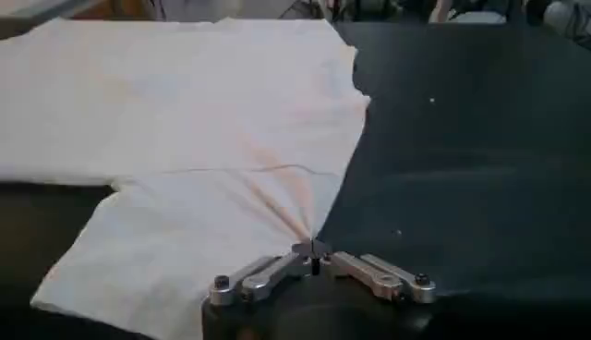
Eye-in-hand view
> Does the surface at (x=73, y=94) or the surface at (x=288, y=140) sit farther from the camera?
the surface at (x=73, y=94)
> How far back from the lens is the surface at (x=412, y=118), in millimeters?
356 mm
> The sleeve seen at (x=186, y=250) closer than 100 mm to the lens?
nope
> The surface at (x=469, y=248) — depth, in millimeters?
226 mm
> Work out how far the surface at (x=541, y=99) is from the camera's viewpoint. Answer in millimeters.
389 mm
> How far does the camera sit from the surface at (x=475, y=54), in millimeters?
489 mm
